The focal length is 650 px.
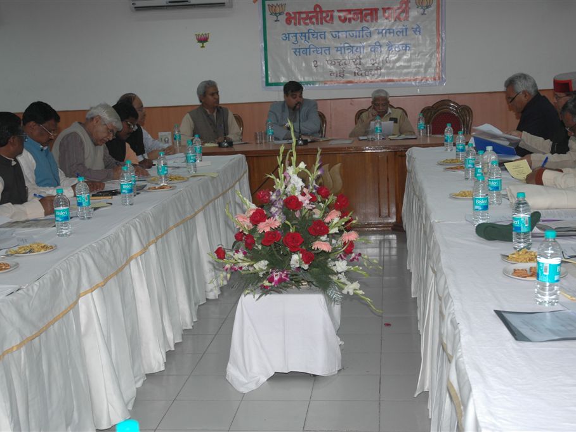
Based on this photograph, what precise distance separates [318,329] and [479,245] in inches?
34.5

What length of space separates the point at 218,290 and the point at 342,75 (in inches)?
174

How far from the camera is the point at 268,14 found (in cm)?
808

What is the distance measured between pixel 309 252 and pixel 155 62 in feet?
19.9

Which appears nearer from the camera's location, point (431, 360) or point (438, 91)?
point (431, 360)

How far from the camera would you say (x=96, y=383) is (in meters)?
2.61

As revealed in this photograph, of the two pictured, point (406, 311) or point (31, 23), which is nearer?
point (406, 311)

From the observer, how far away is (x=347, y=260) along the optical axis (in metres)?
3.12

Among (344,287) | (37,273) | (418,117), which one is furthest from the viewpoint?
(418,117)

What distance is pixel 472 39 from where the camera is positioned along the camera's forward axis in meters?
7.93

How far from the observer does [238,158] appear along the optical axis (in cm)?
580

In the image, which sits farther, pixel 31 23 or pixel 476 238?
pixel 31 23

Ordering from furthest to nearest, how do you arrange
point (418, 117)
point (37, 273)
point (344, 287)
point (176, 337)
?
1. point (418, 117)
2. point (176, 337)
3. point (344, 287)
4. point (37, 273)

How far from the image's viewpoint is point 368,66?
806 cm

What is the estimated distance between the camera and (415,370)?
3151 millimetres

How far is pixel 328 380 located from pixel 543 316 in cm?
151

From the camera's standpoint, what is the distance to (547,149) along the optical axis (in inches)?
197

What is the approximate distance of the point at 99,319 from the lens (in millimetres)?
2638

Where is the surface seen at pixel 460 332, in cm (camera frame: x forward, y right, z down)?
(166, 44, 30)

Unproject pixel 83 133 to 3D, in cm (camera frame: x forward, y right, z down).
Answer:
(450, -141, -57)

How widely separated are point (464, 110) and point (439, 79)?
0.93 metres

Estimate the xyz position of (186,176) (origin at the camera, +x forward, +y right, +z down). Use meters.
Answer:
(4.58, -0.72, -0.28)

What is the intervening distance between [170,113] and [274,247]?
19.0ft
